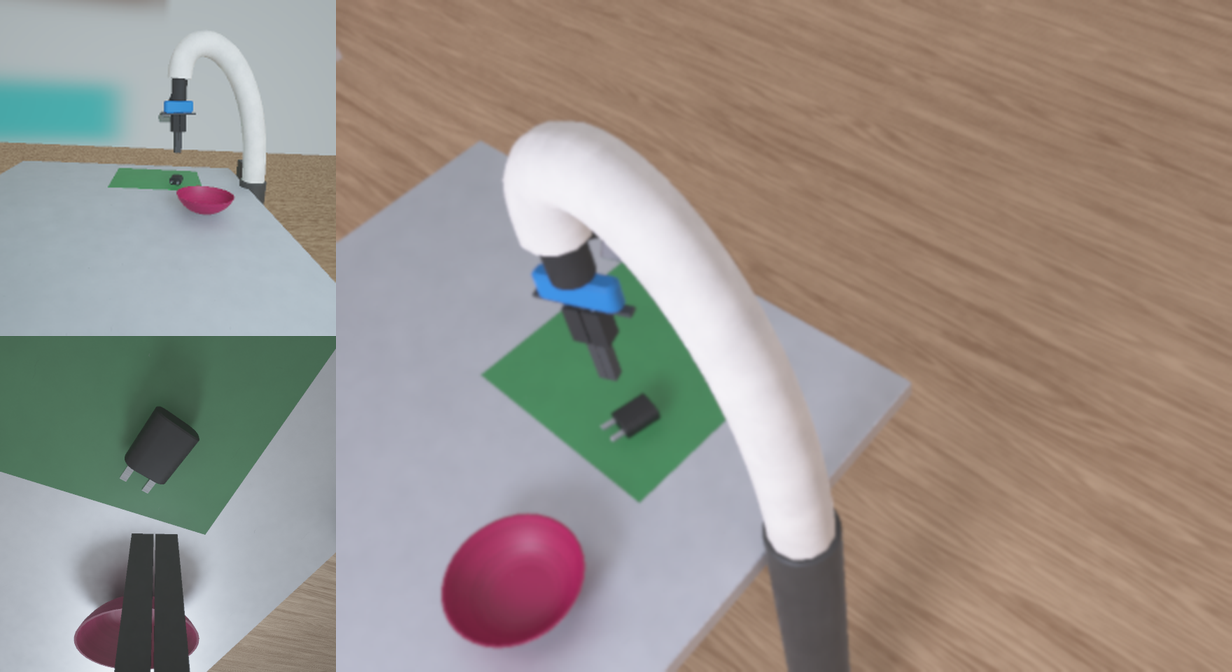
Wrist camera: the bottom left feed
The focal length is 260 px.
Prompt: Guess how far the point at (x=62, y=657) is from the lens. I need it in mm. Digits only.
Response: 425

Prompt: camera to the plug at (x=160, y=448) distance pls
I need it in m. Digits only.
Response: 0.190

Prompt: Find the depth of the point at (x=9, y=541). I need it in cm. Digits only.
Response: 26.8

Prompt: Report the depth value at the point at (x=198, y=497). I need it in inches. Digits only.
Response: 9.8

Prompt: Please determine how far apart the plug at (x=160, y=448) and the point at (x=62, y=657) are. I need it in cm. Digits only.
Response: 41.7

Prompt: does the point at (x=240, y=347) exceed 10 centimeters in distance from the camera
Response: Yes.

